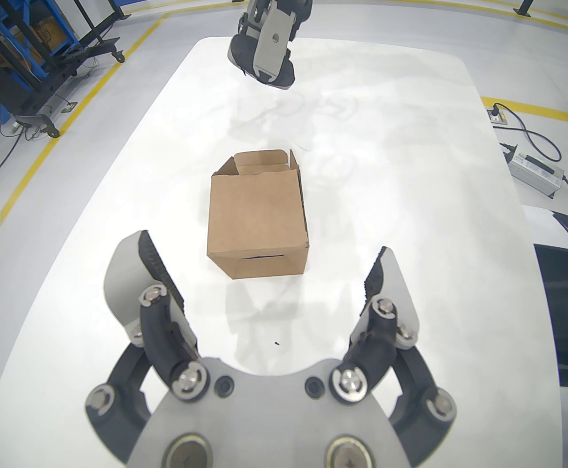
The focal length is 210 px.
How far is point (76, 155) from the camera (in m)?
1.315
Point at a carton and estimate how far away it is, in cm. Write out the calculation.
Location: (257, 233)
Edges: (209, 217), (304, 210)
Apparent size = √((304 − 209)² + (217 − 210)²) = 95 px
Real size ≈ 8.1 cm
Depth = focal length × real size / apparent size = 210 × 8.1 / 95 = 17.9 cm
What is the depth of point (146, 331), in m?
0.072
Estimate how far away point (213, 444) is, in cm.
4.8
